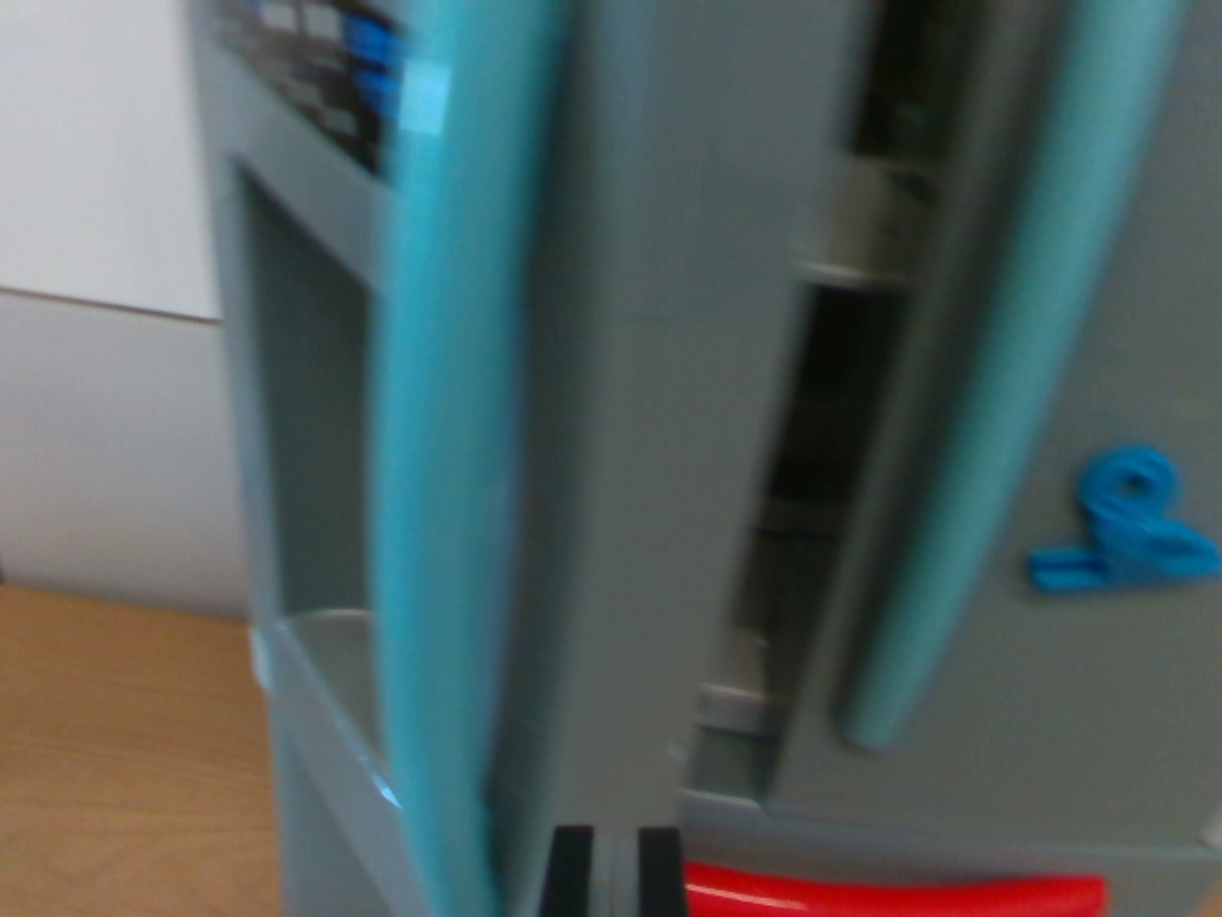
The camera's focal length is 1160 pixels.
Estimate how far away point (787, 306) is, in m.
0.21
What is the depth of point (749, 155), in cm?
18.0
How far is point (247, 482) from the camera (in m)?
0.34
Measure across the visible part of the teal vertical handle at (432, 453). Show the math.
Real size ≈ 2.6 cm
Opposite edges: (369, 449), (514, 459)
Size in pixels = √((514 − 369)² + (459 − 449)²) = 145 px
